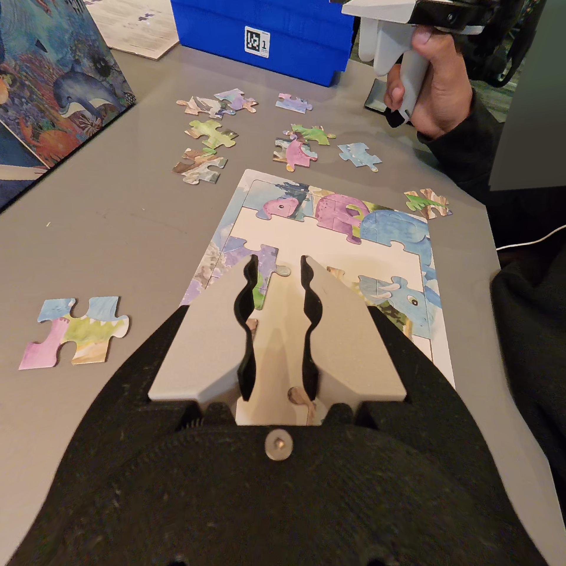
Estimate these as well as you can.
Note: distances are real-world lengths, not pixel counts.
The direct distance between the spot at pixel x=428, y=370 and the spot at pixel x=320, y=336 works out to 3 centimeters.
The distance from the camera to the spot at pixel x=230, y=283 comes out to 11 centimeters.
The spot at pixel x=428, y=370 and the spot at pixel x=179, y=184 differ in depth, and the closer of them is the spot at pixel x=428, y=370.
